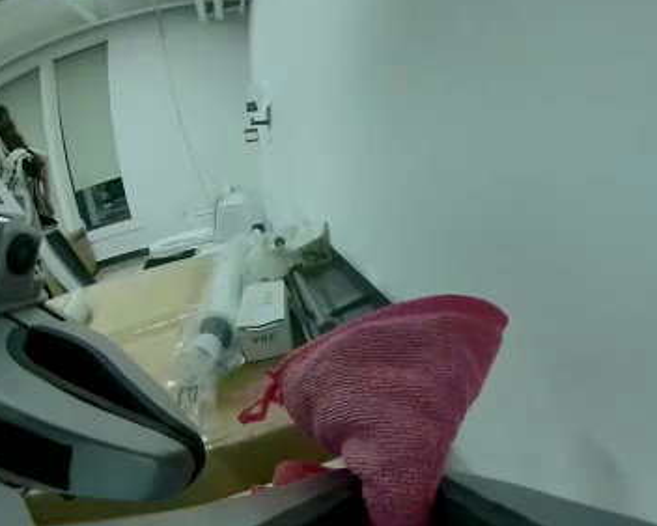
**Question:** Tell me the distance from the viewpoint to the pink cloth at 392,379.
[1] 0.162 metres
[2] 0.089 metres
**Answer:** [2]

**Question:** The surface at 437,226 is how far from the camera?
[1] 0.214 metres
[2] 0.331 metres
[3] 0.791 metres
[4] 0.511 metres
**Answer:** [1]

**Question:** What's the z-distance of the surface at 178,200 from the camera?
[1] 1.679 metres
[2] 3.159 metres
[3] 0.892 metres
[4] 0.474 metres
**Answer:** [2]

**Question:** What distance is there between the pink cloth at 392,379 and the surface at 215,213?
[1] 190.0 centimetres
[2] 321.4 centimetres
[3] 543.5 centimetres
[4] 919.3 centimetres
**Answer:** [1]

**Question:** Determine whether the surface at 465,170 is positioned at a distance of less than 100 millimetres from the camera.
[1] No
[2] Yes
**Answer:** [1]

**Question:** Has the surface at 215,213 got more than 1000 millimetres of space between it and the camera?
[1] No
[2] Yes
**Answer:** [2]

